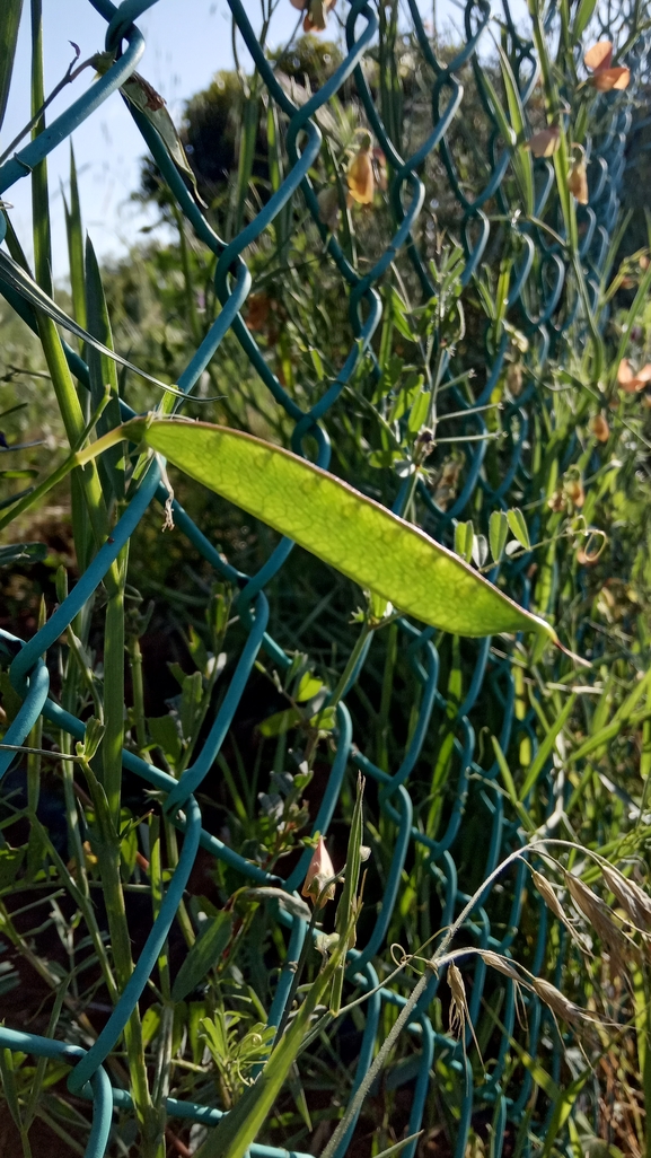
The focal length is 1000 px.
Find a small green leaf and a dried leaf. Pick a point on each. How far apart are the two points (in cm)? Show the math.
Small green leaf: pixel (203, 954), depth ≈ 22.7 cm
Dried leaf: pixel (152, 115), depth ≈ 18.7 cm
Gap in the image plane ≈ 17.2 cm
Depth gap = 22.7 − 18.7 = 4.0 cm
Straight-line distance = √(gap in the image plane² + depth gap²) = √(17.2² + 4.0²) = 17.7 cm
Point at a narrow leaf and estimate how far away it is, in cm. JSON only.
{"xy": [547, 747], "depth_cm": 35.2}
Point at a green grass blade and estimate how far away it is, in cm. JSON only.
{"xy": [102, 376], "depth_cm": 18.6}
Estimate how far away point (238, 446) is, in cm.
16.4
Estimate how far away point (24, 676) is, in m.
0.177
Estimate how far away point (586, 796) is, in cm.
41.5
